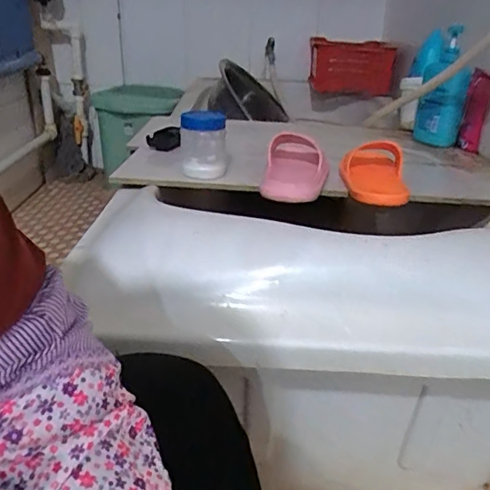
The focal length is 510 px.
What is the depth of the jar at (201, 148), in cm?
83.7
